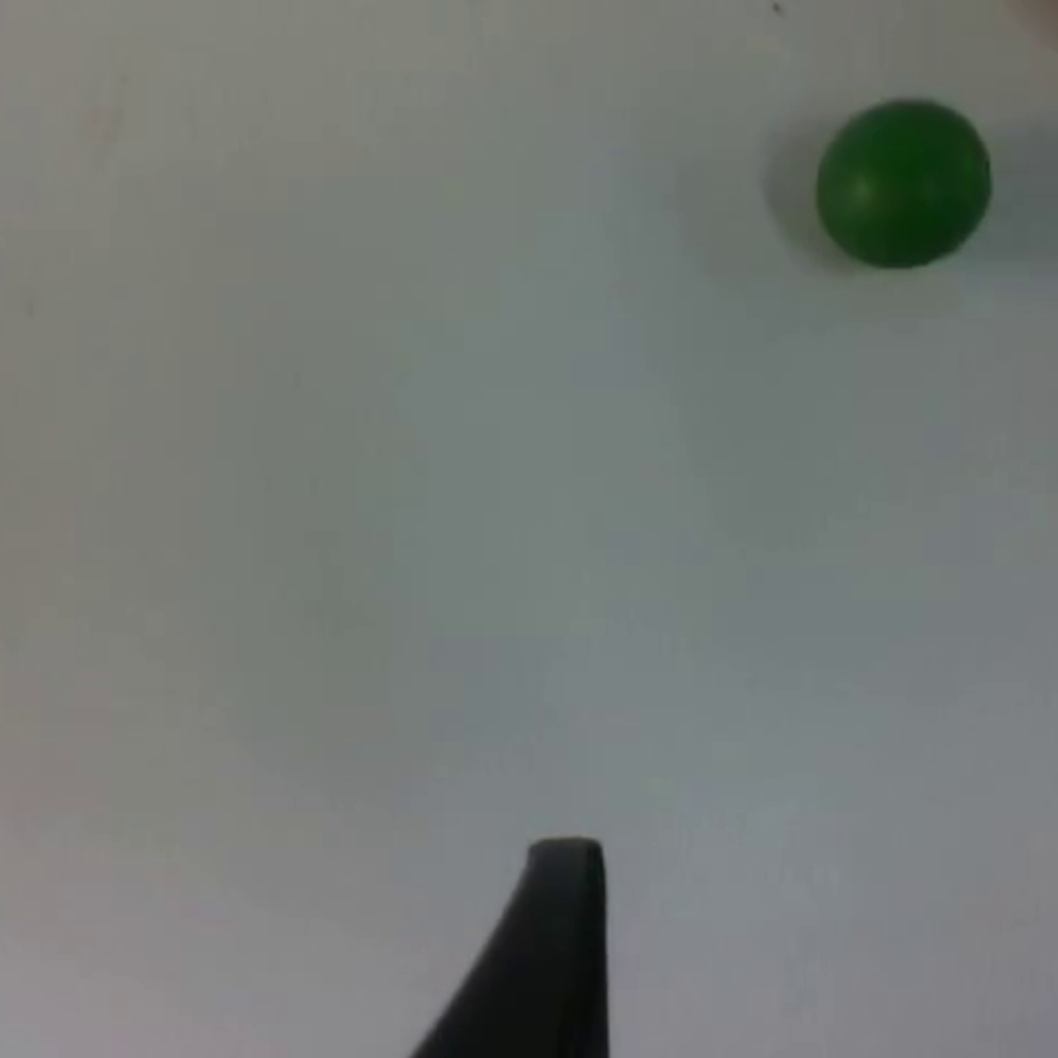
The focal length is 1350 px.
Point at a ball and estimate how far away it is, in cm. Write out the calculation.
Location: (902, 184)
Endpoints: (816, 184), (992, 184)
Size in the image = 992 − 816 = 176 px
Physical size ≈ 4.4 cm
Distance from the camera = focal length × physical size / size in the image = 1350 × 4.4 / 176 = 33.8 cm
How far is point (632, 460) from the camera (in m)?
0.360
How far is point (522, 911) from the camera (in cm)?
9.9
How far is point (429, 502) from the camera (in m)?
0.350
